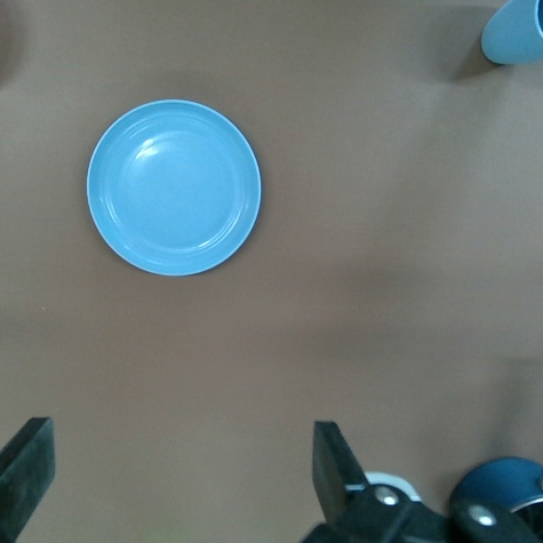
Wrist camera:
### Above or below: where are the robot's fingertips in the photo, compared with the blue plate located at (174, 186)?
The robot's fingertips appear below the blue plate located at (174, 186) in the photo.

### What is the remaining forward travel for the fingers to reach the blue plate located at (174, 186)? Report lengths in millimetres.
Looks like 377 millimetres.

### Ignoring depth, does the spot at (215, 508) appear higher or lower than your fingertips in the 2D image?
In the 2D image, the spot at (215, 508) appears lower than the fingertips.

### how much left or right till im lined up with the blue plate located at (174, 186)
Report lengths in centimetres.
Best guess: 3.6 centimetres to the left.

